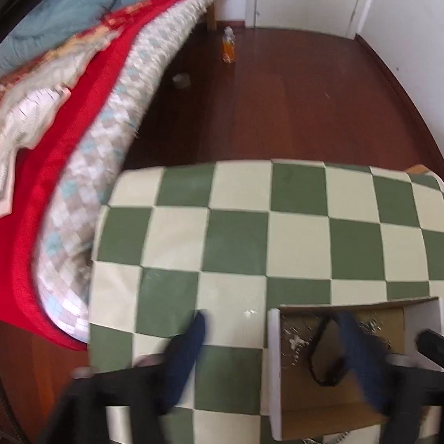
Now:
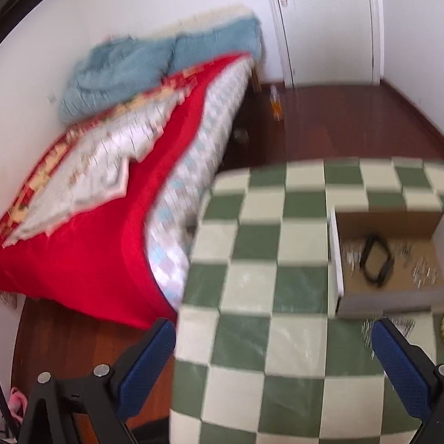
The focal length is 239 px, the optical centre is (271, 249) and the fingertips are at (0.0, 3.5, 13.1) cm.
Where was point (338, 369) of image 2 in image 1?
out of view
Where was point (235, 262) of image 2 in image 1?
[142, 338]
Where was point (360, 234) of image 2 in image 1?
[311, 313]
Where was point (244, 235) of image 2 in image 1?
[149, 290]
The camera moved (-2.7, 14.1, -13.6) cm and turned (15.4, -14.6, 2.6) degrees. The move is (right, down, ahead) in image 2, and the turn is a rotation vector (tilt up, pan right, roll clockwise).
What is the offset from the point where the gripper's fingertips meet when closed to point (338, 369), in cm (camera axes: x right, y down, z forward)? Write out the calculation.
Match in image 1: out of view, so can't triangulate
Depth: about 25.2 cm
Right of the camera: about 7.9 cm
Down from the camera: about 14.2 cm
Offset = (right, down, depth) - fingertips = (7.9, 14.2, 25.2) - (0.0, 3.5, 13.1) = (7.9, 10.7, 12.1) cm
Between the fingers? no
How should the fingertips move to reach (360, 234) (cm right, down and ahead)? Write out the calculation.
Match in image 1: (311, 313)
Lens distortion: small
With the camera's turn undone = (311, 313) rotated by (-15.4, 14.6, -2.6) degrees = (393, 395)
Shift in y = 395 - 234 = 161 px
Pixels from centre = 395 - 249 = 146 px
Depth = (focal length * move down - pixels from centre * move ahead) / shift = (239 * 14.1 - 146 * (-13.6)) / 161 = (3369.9 - (-1985.6)) / 161 = 5355.5 / 161 = 33.3 cm
Right of the camera: about 13.0 cm
Down from the camera: about -2.2 cm
Offset = (right, down, depth) - fingertips = (13.0, -2.2, 33.3) - (0.0, 3.5, 13.1) = (13.0, -5.7, 20.2) cm
Between the fingers? no
